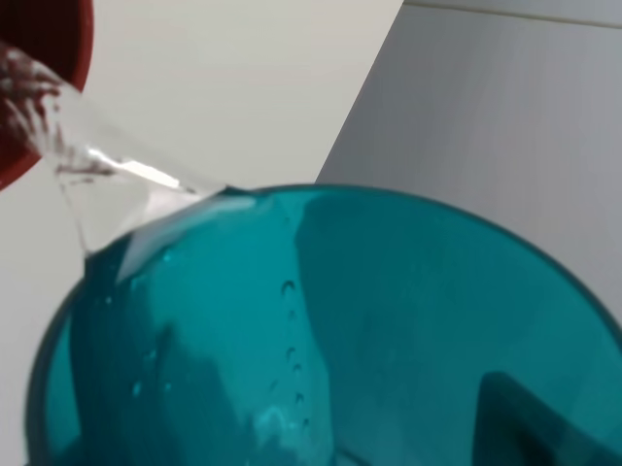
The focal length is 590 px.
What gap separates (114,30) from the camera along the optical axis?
26.3cm

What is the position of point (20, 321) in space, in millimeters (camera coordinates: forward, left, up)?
(261, 128, -38)

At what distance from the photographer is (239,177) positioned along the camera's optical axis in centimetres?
36.1

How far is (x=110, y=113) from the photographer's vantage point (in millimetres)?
277

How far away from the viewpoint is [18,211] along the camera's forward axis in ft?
0.820

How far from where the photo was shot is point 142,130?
0.969 ft

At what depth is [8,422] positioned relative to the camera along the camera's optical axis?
28.1 centimetres

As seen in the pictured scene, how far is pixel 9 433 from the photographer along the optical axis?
0.284 m

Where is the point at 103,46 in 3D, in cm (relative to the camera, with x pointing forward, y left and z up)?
(26.1, 9.2, 8.2)

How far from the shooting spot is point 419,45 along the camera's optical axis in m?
0.548
